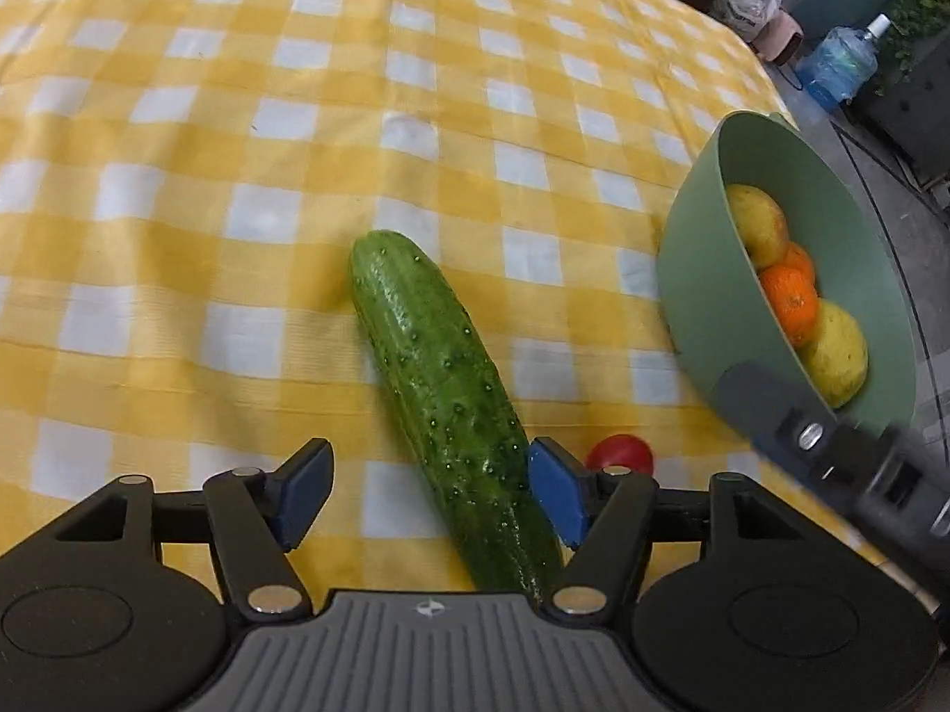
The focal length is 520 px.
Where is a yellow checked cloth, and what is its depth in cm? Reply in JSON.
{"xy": [147, 107], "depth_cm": 20.8}
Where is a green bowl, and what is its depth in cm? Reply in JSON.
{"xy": [718, 314], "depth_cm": 19.1}
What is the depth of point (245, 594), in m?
0.060
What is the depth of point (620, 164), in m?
0.289
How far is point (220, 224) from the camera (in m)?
0.198
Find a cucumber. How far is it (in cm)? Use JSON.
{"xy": [463, 430], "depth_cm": 14.7}
